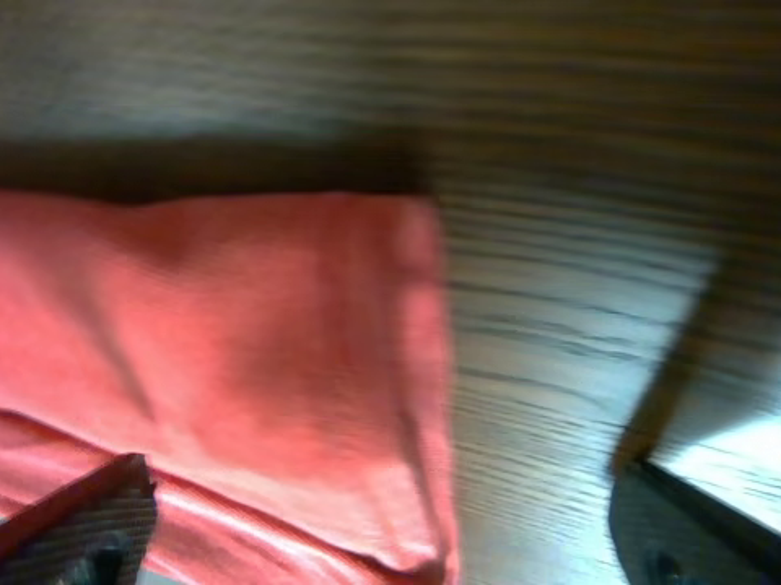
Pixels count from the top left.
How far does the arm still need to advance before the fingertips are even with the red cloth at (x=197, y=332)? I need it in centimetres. Along where the gripper points, the separation between its tips and the red cloth is 0.7 cm.
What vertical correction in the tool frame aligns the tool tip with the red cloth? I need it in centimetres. On the wrist cam picture, the red cloth is away from where the fingers aim, vertically, by 2.7 cm up.
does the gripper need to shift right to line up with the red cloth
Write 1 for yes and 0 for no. 0
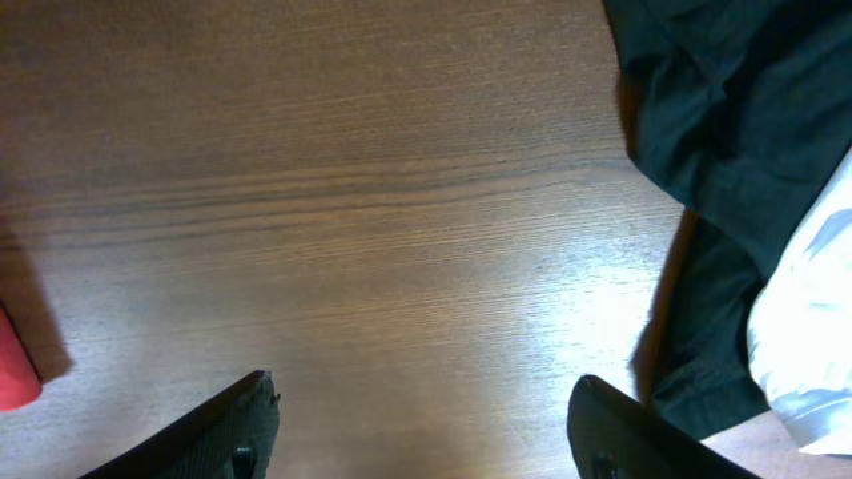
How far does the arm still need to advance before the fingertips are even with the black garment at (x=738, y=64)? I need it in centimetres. Along where the gripper points, the separation between its tips and the black garment at (x=738, y=64) is 18.7 cm.
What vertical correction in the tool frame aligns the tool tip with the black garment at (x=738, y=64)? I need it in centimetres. On the wrist cam picture, the black garment at (x=738, y=64) is away from where the fingers aim, vertically, by 6.0 cm up.
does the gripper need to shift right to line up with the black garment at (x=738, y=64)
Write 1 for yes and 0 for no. 1
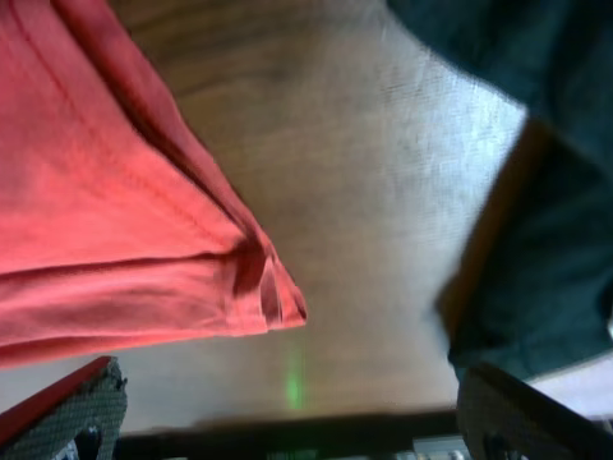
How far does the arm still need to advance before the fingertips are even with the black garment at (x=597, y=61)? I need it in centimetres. Along where the gripper points, the separation between its tips and the black garment at (x=597, y=61) is 1.9 cm.
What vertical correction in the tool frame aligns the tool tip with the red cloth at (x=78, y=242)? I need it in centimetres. On the wrist cam picture, the red cloth is away from where the fingers aim, vertically, by 1.0 cm up.
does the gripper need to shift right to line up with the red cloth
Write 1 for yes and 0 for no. 0
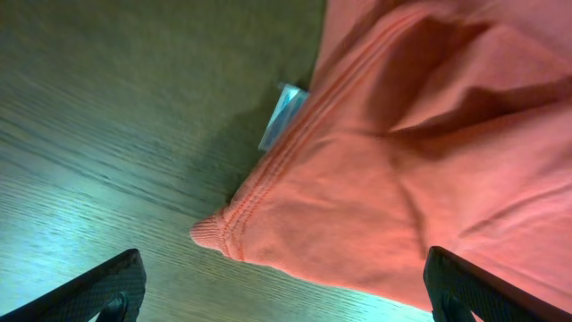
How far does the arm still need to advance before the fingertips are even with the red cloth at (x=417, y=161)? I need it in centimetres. Along where the gripper points, the separation between its tips and the red cloth is 6.8 cm.
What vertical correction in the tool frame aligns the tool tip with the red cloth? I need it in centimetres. On the wrist cam picture, the red cloth is away from where the fingers aim, vertically, by 0.4 cm up.
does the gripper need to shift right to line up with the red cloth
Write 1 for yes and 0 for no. 1
